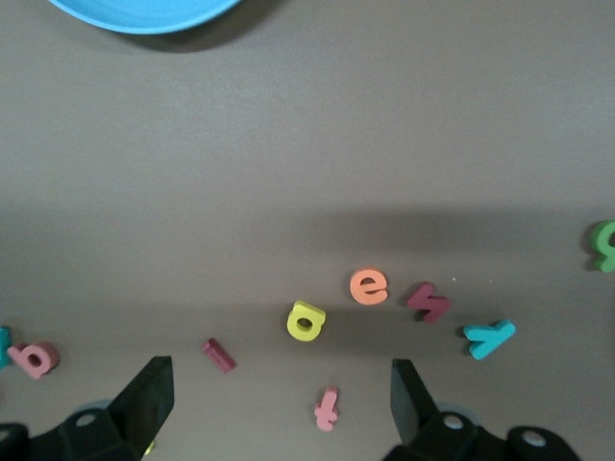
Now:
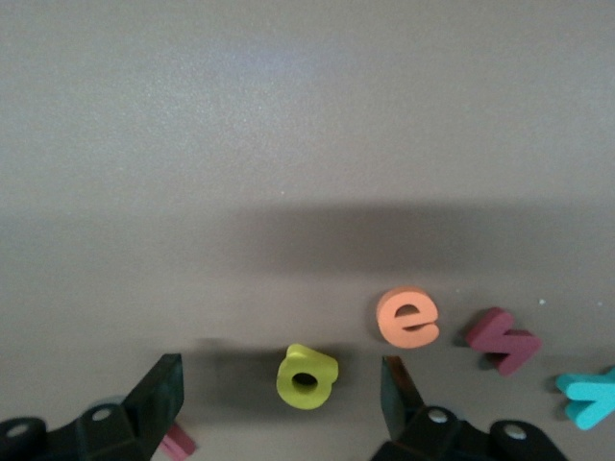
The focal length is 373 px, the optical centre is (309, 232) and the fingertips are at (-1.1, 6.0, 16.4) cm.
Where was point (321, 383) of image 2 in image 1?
[314, 325]
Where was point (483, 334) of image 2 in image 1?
[415, 298]
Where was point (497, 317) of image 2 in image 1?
[424, 287]
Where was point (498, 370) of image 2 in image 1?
[424, 320]
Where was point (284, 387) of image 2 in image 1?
[292, 327]
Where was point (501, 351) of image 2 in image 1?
[426, 309]
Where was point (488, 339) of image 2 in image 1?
[419, 301]
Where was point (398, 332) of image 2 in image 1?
[362, 294]
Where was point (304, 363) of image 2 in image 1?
[304, 312]
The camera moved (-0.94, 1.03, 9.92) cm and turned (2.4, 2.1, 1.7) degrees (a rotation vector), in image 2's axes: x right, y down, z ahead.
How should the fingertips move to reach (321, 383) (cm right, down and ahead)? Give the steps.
Same point in image 1: (314, 325)
Lens distortion: small
Without the rotation = (314, 325) rotated by (-2.4, -2.1, -1.7) degrees = (303, 342)
Shift in y = 342 - 383 = -41 px
Pixels from centre = 342 - 232 = 110 px
Depth = (focal length × move down - pixels from centre × move ahead) / shift = (373 × 1.03 - 110 × 9.92) / (-41) = (384.19 - 1091.2) / (-41) = -707.01 / (-41) = 17.2 cm
Right of the camera = (x - centre x) × depth / focal length = (321 - 309) × 17.2 / 373 = 0.6 cm
Down from the camera = (y - centre y) × depth / focal length = (383 - 232) × 17.2 / 373 = 7.0 cm
From the fingertips = (right, down, depth) - fingertips = (0.6, 7.0, 17.2) - (-1.1, 6.0, 16.4) = (1.7, 1.0, 0.8) cm
Would the fingertips close on that exact spot? maybe
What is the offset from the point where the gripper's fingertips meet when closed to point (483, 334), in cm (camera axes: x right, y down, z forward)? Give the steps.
Same point in image 1: (415, 298)
Lens distortion: small
Without the rotation = (415, 298) rotated by (-2.4, -2.1, -1.7) degrees = (403, 311)
Shift in x = 403 - 483 = -80 px
Pixels from centre = 403 - 309 = 94 px
Depth = (focal length × move right - pixels from centre × move ahead) / shift = (373 × (-0.94) - 94 × 9.92) / (-80) = (-350.62 - 932.48) / (-80) = -1283.1 / (-80) = 16.0 cm
Right of the camera = (x - centre x) × depth / focal length = (483 - 309) × 16.0 / 373 = 7.5 cm
Down from the camera = (y - centre y) × depth / focal length = (334 - 232) × 16.0 / 373 = 4.4 cm
From the fingertips = (right, down, depth) - fingertips = (7.5, 4.4, 16.0) - (-1.1, 6.0, 16.4) = (8.6, -1.6, -0.4) cm
Would the fingertips close on that exact spot? no
